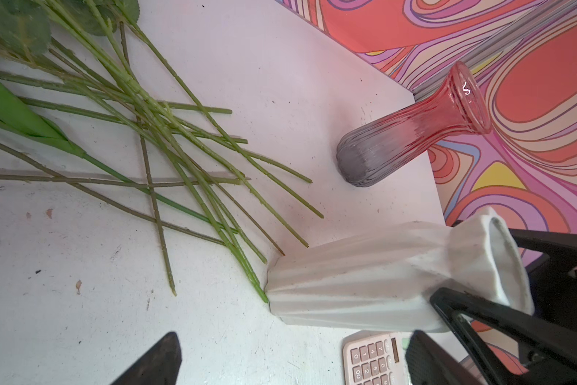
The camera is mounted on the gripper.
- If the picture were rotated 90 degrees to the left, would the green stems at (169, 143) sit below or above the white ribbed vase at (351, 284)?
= below
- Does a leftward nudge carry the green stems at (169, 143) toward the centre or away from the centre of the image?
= away from the centre
